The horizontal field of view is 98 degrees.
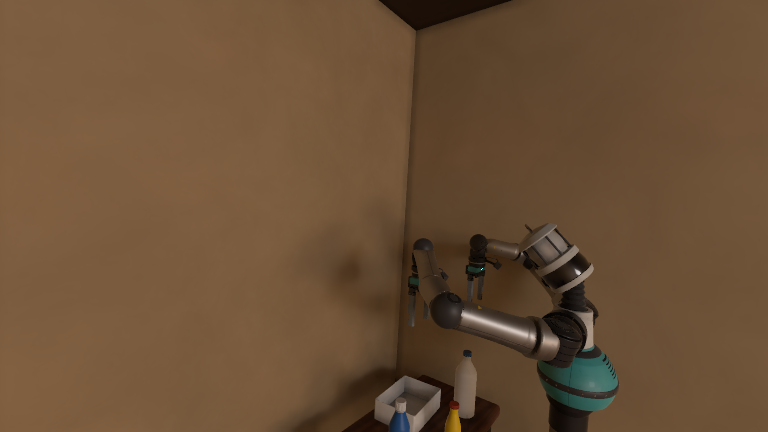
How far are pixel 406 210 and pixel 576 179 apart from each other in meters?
0.83

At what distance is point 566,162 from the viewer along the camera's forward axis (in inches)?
53.93

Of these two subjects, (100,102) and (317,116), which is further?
(317,116)

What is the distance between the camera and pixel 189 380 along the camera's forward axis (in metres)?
1.01

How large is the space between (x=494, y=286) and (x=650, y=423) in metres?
0.70

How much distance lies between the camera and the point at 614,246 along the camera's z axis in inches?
49.97

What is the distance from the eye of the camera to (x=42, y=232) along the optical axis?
29.11 inches

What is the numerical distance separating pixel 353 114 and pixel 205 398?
46.50 inches

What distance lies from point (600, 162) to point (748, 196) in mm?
418

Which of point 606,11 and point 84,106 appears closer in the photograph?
point 84,106

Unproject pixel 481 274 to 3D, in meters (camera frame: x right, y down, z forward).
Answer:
(0.383, 0.230, 1.323)

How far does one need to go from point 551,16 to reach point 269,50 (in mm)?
1153

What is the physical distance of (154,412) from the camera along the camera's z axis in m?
0.94

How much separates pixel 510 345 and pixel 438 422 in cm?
71.3

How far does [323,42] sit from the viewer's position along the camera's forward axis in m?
1.32

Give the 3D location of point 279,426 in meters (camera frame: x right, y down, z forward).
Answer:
(-0.397, 0.799, 1.278)

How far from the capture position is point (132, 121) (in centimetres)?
85.4

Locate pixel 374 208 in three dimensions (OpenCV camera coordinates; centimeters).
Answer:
(-4.6, -3.7, 164.0)

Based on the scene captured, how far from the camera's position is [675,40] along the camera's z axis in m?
1.17

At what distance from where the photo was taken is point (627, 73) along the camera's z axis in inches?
49.15

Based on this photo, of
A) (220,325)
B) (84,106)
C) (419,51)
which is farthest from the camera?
(419,51)

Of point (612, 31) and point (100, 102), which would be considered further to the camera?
point (612, 31)

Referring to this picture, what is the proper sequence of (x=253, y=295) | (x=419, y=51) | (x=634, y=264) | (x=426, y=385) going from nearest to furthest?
(x=253, y=295)
(x=634, y=264)
(x=426, y=385)
(x=419, y=51)
